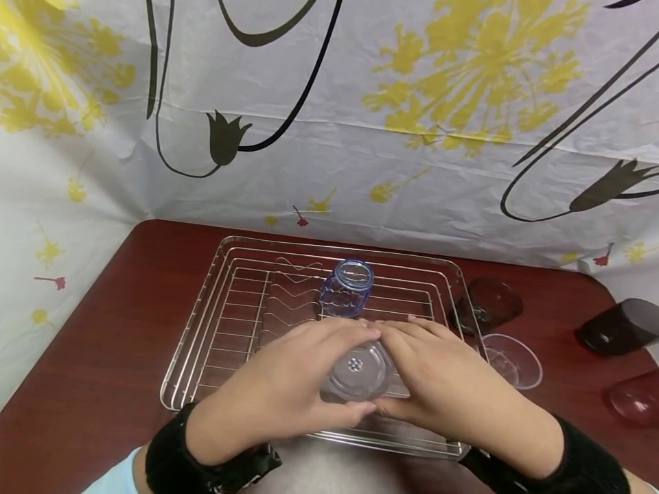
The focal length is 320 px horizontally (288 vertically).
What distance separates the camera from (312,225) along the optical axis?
2.184 ft

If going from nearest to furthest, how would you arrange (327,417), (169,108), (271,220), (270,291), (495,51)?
(327,417) < (495,51) < (169,108) < (270,291) < (271,220)

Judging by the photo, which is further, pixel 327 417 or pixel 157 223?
pixel 157 223

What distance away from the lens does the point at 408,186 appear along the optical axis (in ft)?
1.88

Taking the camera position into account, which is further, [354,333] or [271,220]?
[271,220]

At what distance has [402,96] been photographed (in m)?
0.45

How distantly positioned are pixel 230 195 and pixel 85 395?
430 millimetres

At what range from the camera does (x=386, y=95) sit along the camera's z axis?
450mm

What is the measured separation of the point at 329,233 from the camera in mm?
679

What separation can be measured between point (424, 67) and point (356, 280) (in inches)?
13.32

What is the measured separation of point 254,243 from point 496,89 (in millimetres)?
437

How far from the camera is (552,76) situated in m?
0.44

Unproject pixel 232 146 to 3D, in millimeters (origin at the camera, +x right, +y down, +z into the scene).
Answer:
(-162, -186, 517)

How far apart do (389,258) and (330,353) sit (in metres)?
0.37

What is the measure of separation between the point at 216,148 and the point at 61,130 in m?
0.22

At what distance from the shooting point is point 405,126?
48.5cm

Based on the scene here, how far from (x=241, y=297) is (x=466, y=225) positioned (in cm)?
44.7

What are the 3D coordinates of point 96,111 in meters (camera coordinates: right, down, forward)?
(-0.348, -0.227, 0.439)

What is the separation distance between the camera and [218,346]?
1.672 feet

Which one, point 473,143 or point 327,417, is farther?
point 473,143

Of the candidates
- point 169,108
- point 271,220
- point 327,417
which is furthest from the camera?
point 271,220

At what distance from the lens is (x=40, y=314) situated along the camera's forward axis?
1.436 feet

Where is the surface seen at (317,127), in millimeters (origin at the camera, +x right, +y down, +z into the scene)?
(-20, -199, 488)
